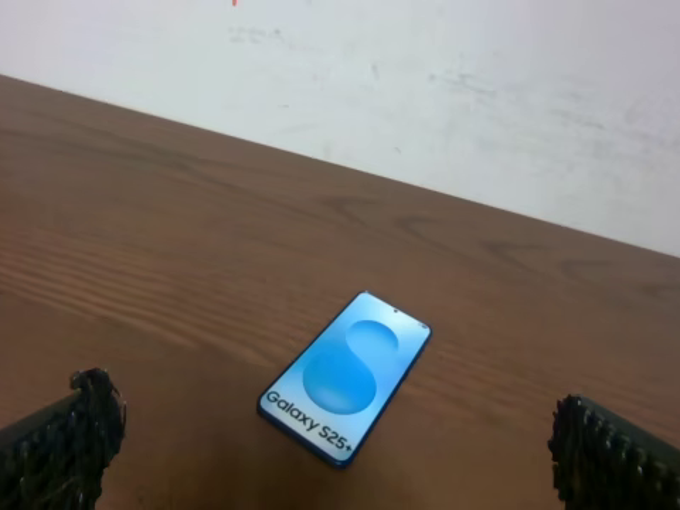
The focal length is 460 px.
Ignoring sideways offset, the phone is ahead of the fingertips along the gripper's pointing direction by 175 mm.
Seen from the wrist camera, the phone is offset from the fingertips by 8 mm left.
